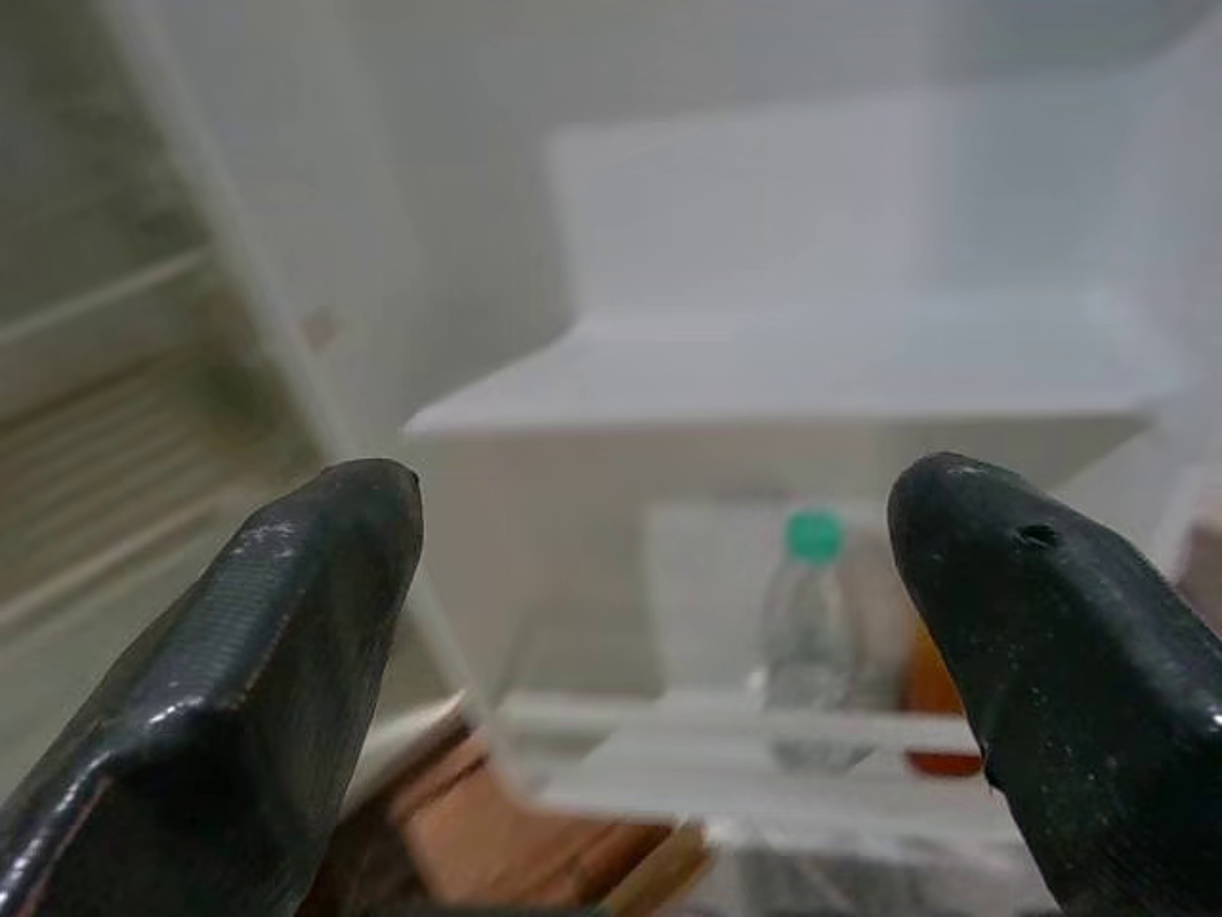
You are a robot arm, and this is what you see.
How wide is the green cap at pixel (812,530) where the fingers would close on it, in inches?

Best guess: 1.1in.

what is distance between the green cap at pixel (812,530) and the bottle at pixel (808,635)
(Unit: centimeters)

~8.3cm

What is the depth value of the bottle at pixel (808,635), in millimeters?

I'd say 445mm.

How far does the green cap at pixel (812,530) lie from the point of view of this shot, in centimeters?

The green cap at pixel (812,530) sits about 39.4cm away.

